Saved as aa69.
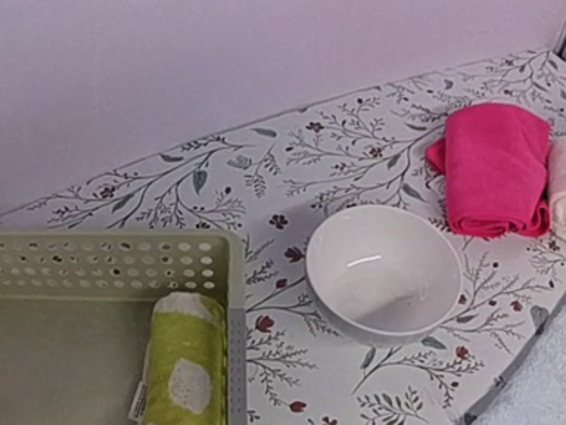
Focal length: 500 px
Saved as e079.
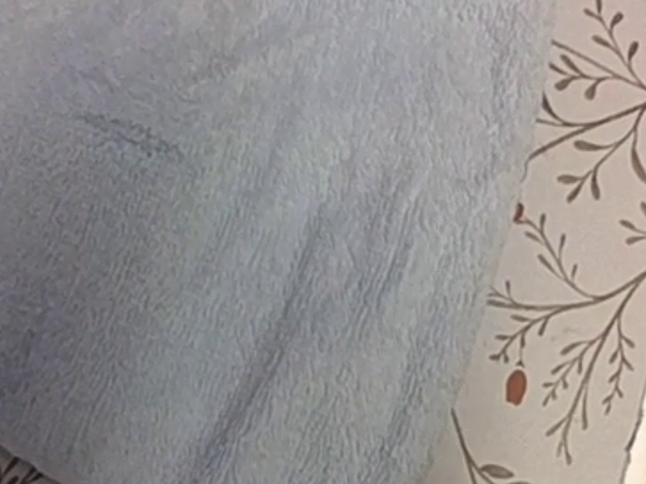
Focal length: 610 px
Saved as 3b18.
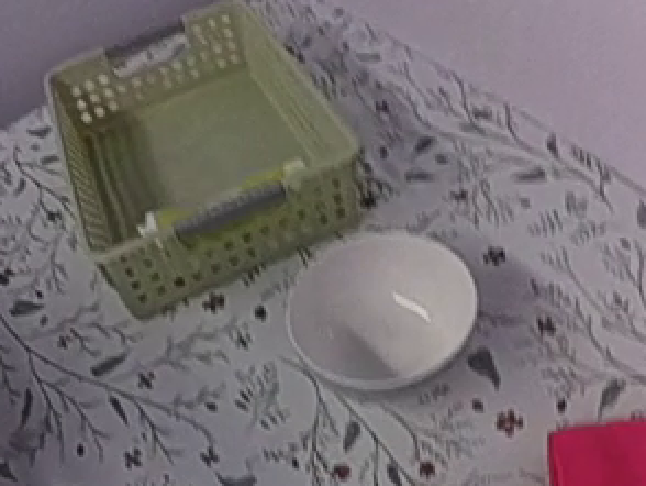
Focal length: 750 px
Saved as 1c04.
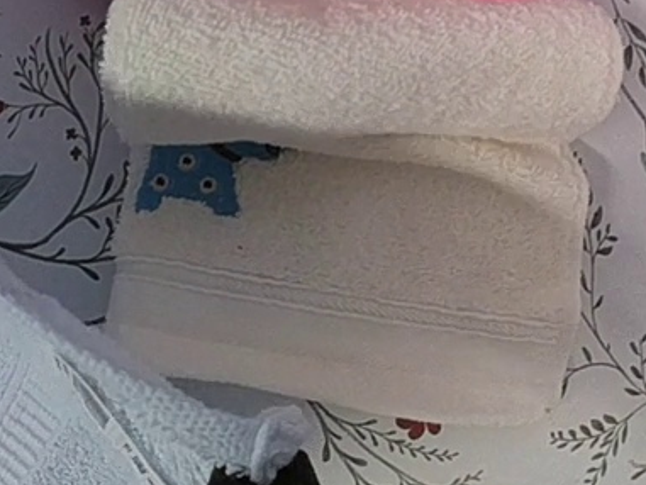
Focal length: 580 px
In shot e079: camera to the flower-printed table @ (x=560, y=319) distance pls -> The camera is 14.7cm from the flower-printed table @ (x=560, y=319).
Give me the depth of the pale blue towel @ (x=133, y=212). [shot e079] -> Looks like 14.4cm.
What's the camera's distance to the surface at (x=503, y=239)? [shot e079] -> It's 15.0cm away.
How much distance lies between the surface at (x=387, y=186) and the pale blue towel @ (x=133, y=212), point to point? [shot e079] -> About 6.2cm.
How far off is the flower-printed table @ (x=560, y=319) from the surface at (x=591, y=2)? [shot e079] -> Around 10.3cm, point to point.
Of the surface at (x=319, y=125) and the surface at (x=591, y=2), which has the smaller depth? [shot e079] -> That's the surface at (x=319, y=125).
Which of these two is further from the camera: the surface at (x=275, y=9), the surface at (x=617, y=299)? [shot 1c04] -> The surface at (x=617, y=299) sits farther back.
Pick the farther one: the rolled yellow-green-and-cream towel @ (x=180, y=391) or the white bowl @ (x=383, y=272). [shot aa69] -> Looks like the white bowl.
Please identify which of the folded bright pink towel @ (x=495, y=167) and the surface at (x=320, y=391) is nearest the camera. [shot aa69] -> The surface at (x=320, y=391) is closer to the camera.
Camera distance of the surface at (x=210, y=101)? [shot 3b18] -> 74.0cm from the camera.
